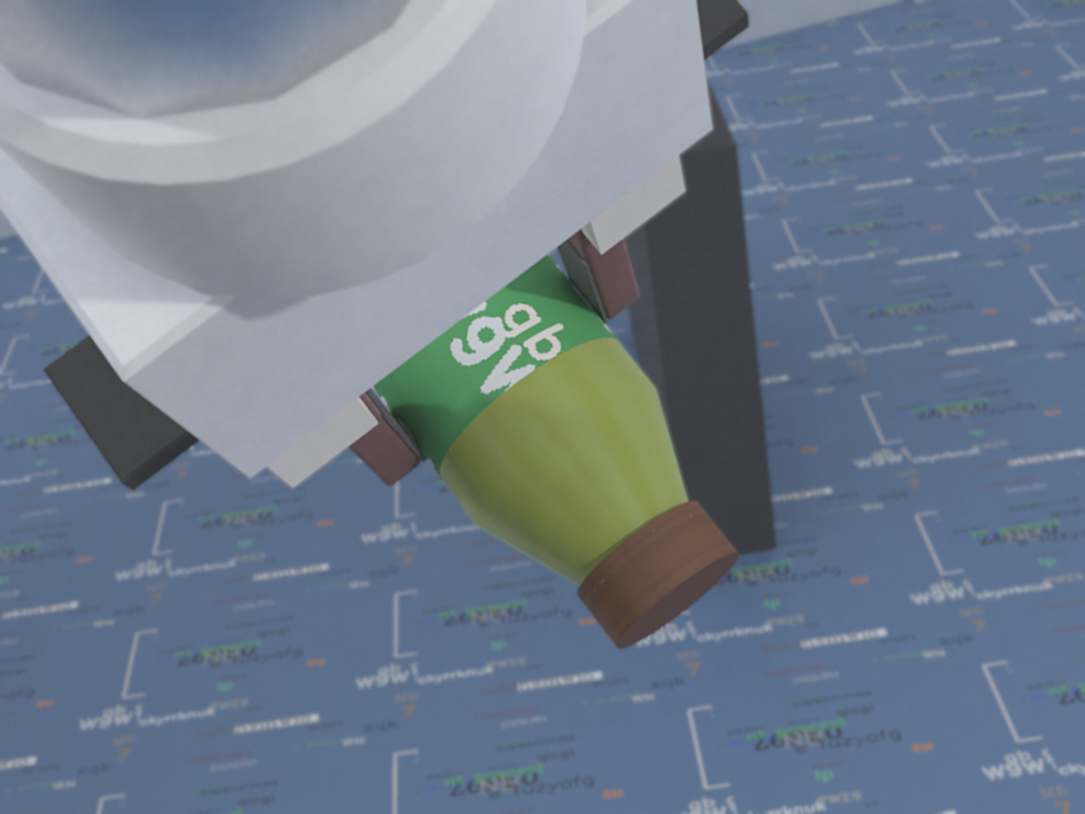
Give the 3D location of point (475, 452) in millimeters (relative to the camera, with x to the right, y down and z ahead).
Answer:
(-13, 9, 384)

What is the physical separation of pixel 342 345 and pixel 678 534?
4.76 inches

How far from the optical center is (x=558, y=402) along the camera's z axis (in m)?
0.380

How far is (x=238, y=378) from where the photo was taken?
10.34 inches

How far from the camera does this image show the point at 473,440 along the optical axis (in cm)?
38.4

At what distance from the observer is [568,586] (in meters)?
1.908

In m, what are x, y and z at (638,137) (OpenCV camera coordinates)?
(0.014, -0.038, 0.283)

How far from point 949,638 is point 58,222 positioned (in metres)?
1.575

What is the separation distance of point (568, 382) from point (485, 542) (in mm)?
1627

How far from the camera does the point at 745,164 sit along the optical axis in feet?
9.210

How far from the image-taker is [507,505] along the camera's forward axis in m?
0.384

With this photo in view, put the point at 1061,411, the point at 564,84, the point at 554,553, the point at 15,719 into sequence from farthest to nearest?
the point at 1061,411 → the point at 15,719 → the point at 554,553 → the point at 564,84

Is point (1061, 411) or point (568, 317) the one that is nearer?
point (568, 317)

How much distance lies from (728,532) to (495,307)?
1530mm

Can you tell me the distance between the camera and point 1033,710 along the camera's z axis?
1.645 meters

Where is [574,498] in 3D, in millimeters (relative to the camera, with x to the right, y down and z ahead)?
(6, 17, 380)

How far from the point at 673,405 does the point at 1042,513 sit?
1.241 feet

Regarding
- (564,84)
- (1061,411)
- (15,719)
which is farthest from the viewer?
(1061,411)

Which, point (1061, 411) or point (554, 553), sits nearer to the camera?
point (554, 553)

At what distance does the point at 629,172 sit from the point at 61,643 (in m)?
1.740

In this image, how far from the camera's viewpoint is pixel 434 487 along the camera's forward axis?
211.3 cm

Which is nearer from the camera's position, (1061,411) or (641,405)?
(641,405)

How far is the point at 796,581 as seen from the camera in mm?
1862
